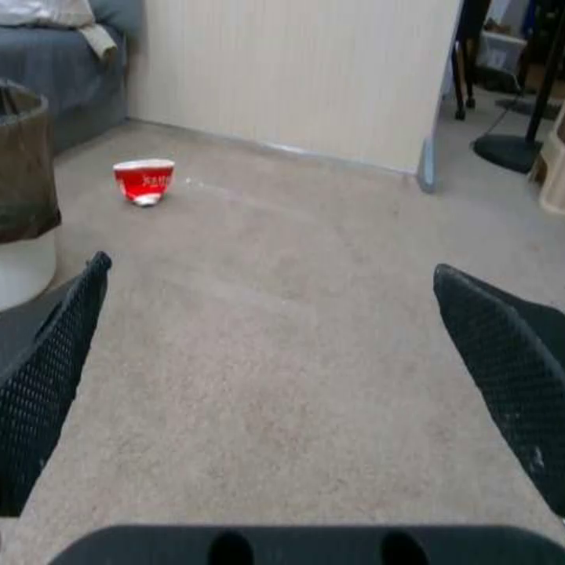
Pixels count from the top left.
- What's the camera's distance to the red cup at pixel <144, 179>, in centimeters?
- ~101.2 centimeters
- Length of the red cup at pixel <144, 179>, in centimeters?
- ~13.3 centimeters
